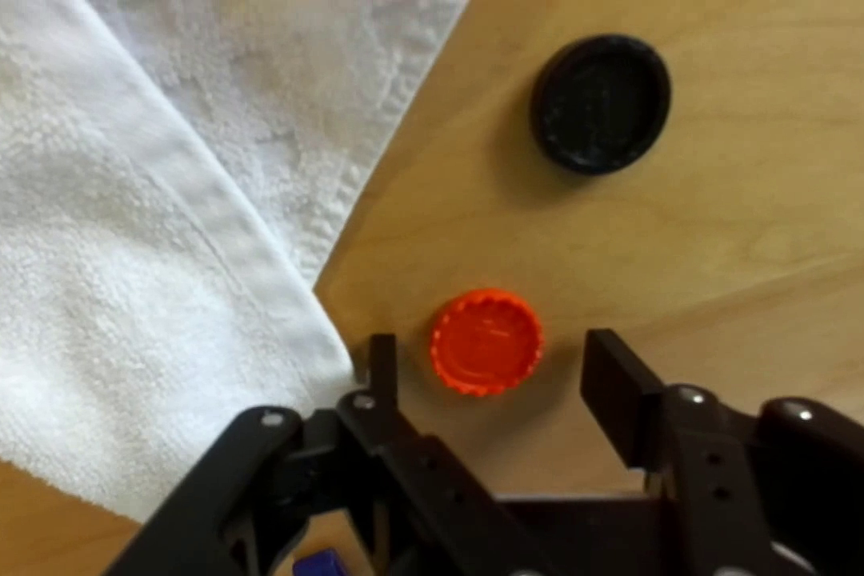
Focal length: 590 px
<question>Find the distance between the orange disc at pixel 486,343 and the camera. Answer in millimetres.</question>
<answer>162 mm, roughly.</answer>
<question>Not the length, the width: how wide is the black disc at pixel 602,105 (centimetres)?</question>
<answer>3.1 cm or so.</answer>
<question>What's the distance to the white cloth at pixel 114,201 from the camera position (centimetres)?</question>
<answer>12.8 cm, roughly.</answer>
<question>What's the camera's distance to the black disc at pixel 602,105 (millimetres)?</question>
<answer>Roughly 134 mm.</answer>
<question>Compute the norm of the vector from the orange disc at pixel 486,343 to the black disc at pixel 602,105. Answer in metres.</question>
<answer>They're about 0.067 m apart.</answer>
